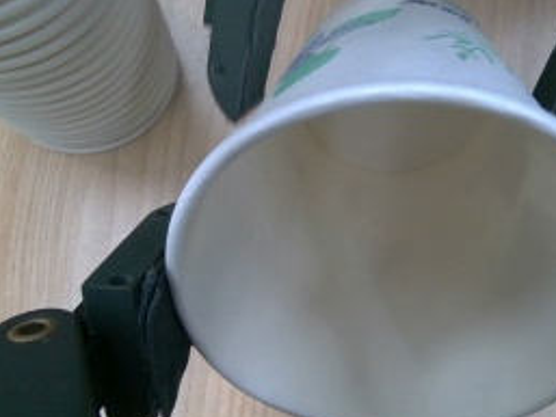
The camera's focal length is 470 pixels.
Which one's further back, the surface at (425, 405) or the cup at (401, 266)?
cup at (401, 266)

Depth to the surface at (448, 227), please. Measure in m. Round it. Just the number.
0.11

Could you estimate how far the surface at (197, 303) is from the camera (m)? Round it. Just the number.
0.08

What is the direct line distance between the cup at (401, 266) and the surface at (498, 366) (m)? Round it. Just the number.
0.03

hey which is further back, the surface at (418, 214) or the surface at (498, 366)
surface at (418, 214)

